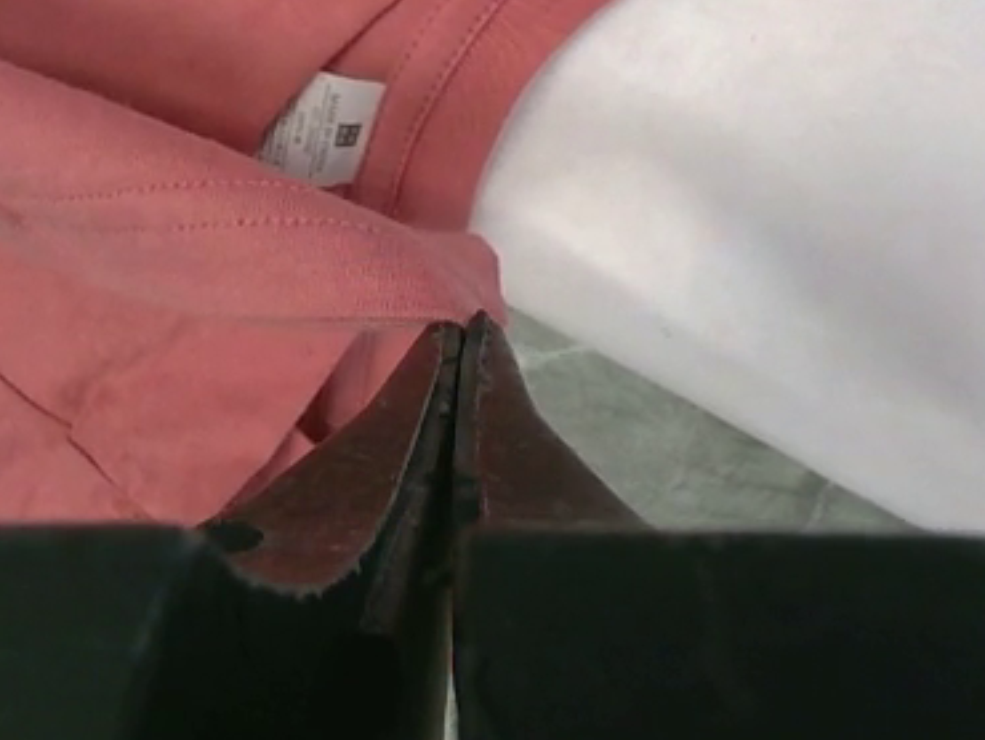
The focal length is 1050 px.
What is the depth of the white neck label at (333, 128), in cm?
22.0
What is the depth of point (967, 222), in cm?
23.9
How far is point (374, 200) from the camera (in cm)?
22.8
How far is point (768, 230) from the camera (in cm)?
23.7
